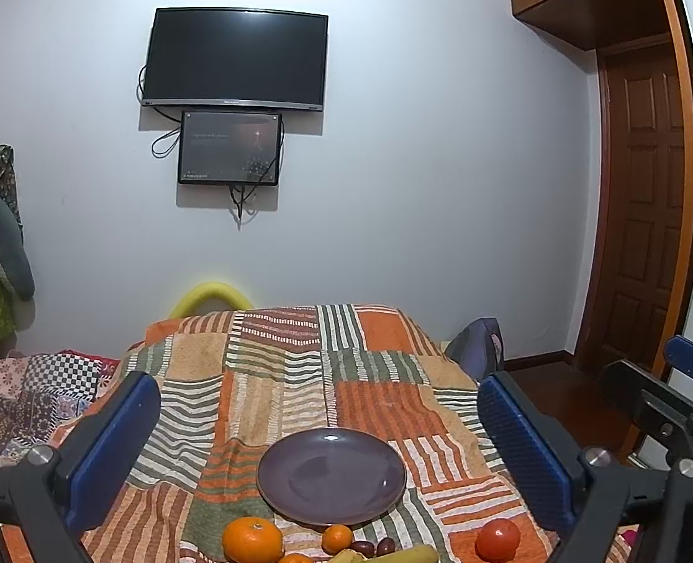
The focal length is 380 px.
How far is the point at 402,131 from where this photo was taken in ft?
5.169

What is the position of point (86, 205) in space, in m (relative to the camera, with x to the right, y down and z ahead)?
(-1.059, -0.305, 1.278)

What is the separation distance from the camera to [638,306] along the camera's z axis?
167.1 centimetres

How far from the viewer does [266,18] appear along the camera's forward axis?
48.74 inches

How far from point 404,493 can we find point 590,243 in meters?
2.181

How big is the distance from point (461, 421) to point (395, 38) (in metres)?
1.581

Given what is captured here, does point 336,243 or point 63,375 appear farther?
point 336,243

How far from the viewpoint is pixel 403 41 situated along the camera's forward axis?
1.474 m

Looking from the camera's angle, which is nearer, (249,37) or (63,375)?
(63,375)

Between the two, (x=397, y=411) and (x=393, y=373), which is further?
(x=393, y=373)

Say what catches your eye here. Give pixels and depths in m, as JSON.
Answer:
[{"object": "striped patchwork quilt", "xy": [380, 399], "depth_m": 0.672}, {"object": "dark television", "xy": [235, 57], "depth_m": 1.248}, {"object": "purple plate", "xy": [331, 476], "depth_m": 0.466}, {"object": "smaller screen", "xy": [230, 146], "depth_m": 1.328}, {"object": "large orange", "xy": [253, 542], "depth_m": 0.307}]

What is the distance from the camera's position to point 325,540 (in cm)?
33.7

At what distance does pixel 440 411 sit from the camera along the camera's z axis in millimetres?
628

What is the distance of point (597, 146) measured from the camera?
186.4 cm

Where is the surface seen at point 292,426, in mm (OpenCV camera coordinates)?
(-86, 237, 589)

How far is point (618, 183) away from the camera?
175.5cm

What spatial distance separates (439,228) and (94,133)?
157.6cm

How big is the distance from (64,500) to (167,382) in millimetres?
663
